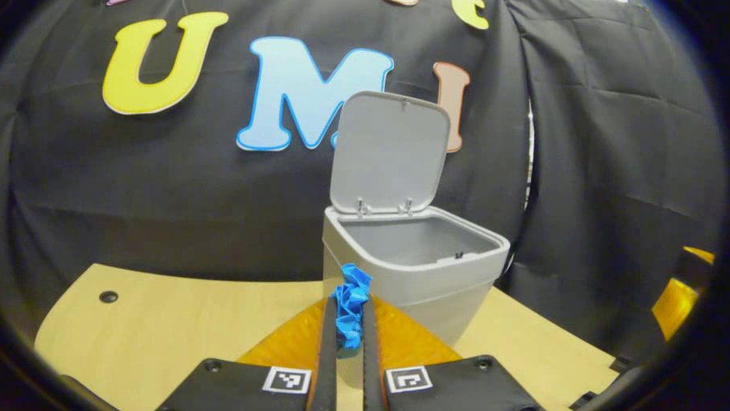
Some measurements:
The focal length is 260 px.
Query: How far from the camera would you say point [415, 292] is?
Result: 23.3 cm.
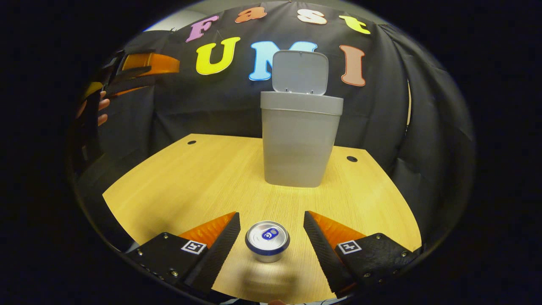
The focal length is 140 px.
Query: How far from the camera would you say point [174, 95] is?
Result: 65.3 cm.
